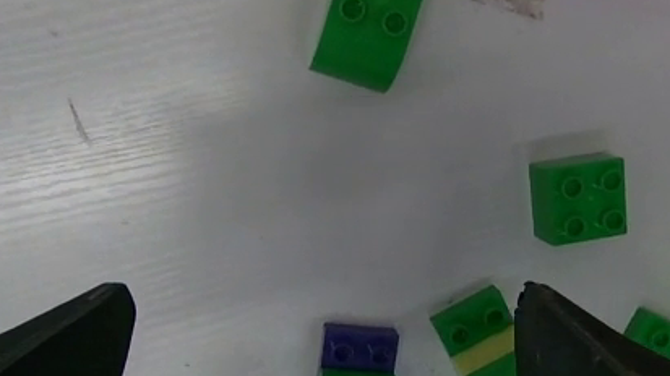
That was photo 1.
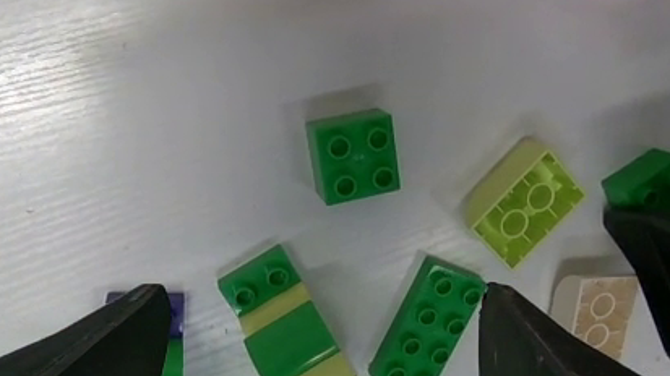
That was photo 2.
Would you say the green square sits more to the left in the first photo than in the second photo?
no

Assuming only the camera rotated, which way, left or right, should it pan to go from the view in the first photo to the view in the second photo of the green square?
right

